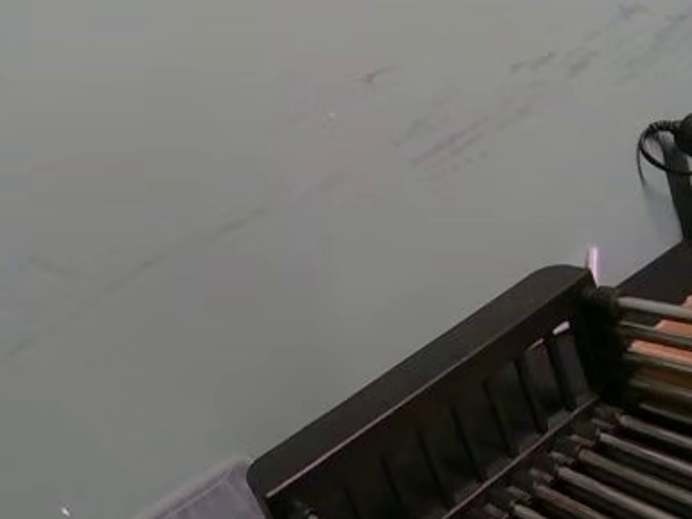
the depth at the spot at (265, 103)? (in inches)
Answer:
Maybe 16.2 in.
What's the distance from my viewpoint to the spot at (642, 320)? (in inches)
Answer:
Roughly 15.9 in from the viewpoint.
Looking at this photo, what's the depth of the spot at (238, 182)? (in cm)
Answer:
It's about 41.3 cm away.
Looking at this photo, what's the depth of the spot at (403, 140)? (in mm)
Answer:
It's about 464 mm away.
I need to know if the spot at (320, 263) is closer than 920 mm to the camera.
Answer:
Yes.
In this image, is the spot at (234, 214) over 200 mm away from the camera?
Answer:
Yes.
